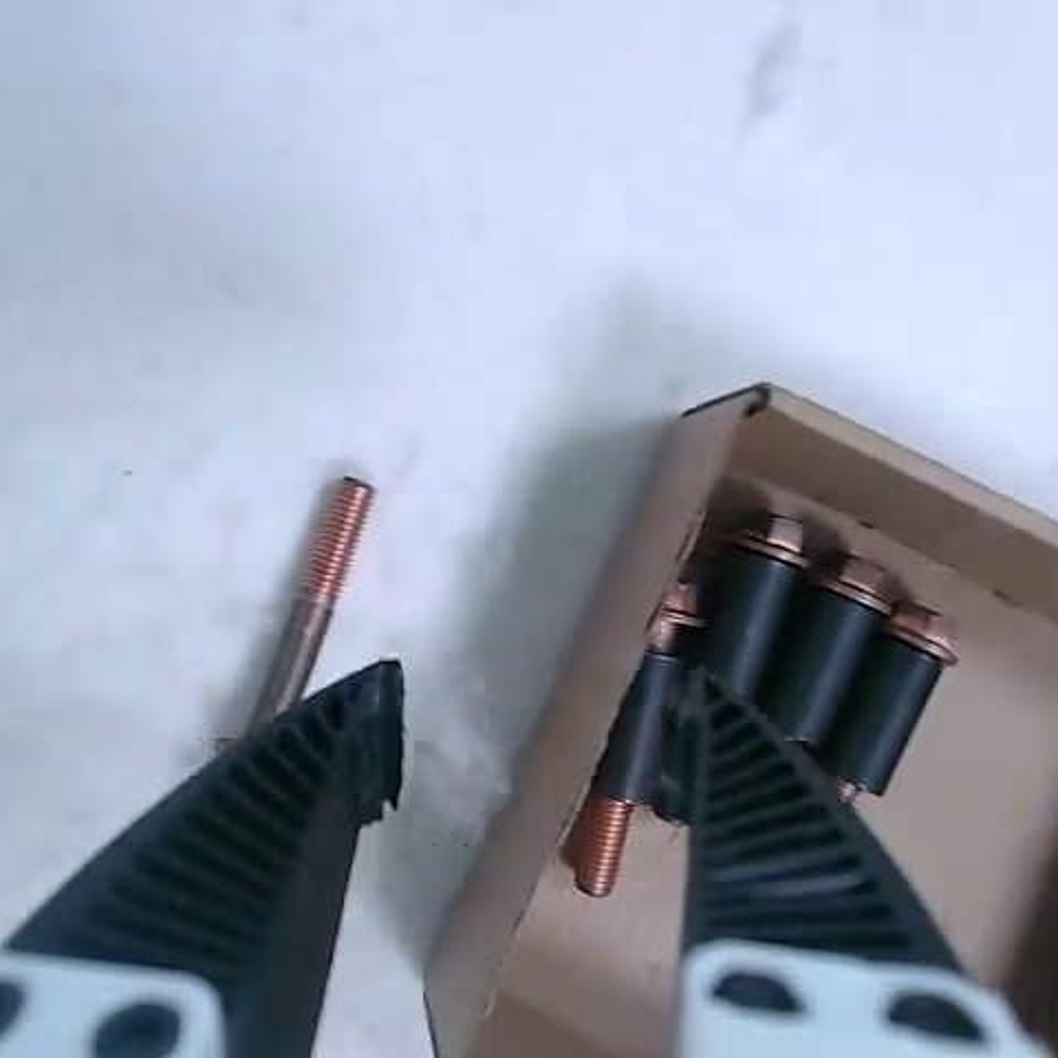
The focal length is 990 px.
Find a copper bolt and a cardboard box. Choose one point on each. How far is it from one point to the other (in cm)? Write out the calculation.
Copper bolt: pixel (598, 849), depth ≈ 22.5 cm
Cardboard box: pixel (1015, 816), depth ≈ 24.6 cm
Offset in the image plane ≈ 10.5 cm
Depth offset = 24.6 - 22.5 = 2.1 cm
Distance = √(offset in the image plane² + depth offset²) = √(10.5² + 2.1²) = 10.7 cm
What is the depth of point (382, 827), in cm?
22.9
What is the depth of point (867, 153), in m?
0.24
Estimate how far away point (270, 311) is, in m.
0.22
